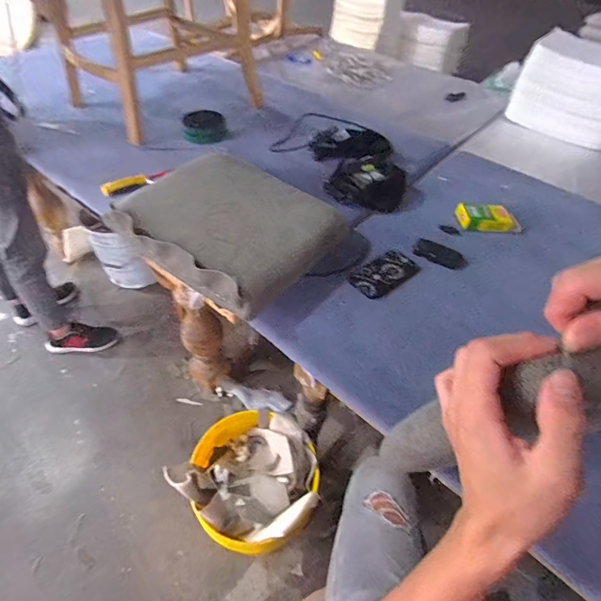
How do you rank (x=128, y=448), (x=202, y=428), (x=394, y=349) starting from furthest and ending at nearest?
(x=202, y=428) > (x=128, y=448) > (x=394, y=349)

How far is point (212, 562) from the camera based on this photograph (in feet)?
3.541

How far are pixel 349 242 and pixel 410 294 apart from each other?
0.574 ft

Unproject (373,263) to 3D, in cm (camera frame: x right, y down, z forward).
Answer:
(16.1, -8.1, 83.4)

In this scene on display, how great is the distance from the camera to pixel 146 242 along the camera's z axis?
741 millimetres

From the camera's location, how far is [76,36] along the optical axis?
120.9 centimetres

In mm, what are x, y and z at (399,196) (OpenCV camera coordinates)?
(262, -277, 1004)

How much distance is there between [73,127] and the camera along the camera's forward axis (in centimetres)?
120.7

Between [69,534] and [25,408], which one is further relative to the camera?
[25,408]

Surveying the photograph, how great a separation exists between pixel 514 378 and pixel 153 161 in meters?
1.157

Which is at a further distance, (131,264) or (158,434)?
(131,264)

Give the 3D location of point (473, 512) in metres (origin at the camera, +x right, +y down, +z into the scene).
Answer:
(0.119, 0.146, 0.256)

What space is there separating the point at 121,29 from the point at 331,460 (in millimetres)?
1379

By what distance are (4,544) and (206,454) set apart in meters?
0.689

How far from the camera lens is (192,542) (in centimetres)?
109.7

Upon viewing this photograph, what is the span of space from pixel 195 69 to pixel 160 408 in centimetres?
137.8

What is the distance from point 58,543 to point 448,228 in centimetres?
141.5

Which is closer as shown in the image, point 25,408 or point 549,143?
point 25,408

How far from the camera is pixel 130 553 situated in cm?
107.6

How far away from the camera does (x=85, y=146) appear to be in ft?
3.718

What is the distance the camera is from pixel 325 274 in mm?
791

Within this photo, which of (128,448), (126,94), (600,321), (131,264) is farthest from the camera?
(131,264)

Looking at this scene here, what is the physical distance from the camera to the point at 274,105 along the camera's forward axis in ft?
4.728
